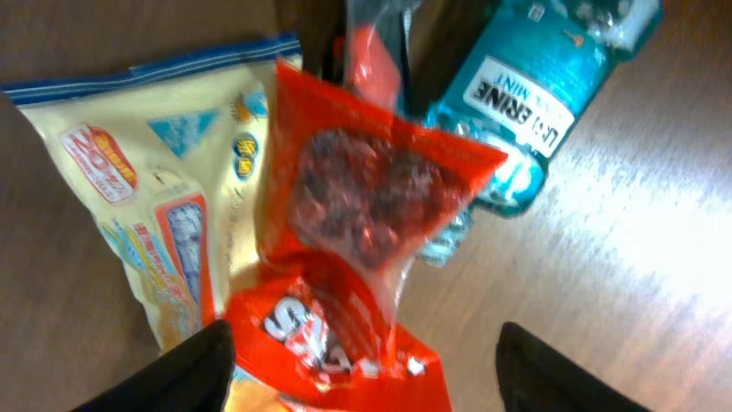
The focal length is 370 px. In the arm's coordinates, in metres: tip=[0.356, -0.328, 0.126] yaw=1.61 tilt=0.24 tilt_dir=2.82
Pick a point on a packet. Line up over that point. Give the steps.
Packet: at (153, 131)
Going straight down, the gripper lands at: (344, 218)
Error right in the image ≈ -0.092 m
Error up in the image ≈ 0.053 m
Image right, in the arm's axes = (cos(yaw), sin(yaw)) = (cos(1.61), sin(1.61)) = (-0.039, 0.999)
Image up, in the arm's axes = (-sin(yaw), cos(yaw)) = (-0.999, -0.039)
Move = error right × image right + error up × image up = -0.092 × (-0.039, 0.999) + 0.053 × (-0.999, -0.039) = (-0.049, -0.094) m
Goal = tip + move = (0.356, -0.328) + (-0.049, -0.094) = (0.307, -0.422) m
Distance to move = √((-0.049)² + (-0.094)²) = 0.106 m
Lined up before moving (within 0.02 m)? 0.106 ≥ 0.02, so no
